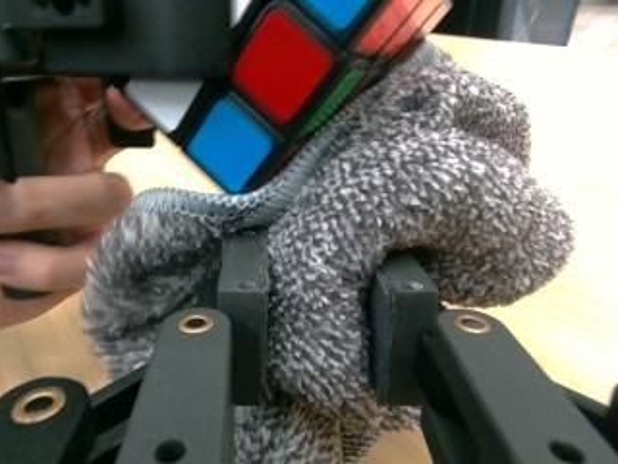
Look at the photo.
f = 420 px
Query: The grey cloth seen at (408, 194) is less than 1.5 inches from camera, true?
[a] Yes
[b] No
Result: [b]
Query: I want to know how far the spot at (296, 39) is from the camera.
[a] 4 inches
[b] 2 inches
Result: [a]
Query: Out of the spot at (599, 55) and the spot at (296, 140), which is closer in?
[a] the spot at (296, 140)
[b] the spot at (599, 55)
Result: [a]
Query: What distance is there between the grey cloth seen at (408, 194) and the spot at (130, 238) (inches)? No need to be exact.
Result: 3 inches
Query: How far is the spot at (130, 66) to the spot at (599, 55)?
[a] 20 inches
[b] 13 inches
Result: [a]
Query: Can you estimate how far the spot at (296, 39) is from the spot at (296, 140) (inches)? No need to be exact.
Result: 1 inch
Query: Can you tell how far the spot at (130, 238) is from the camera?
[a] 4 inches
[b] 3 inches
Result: [a]
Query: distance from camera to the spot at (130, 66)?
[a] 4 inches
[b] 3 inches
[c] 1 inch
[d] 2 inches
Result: [a]
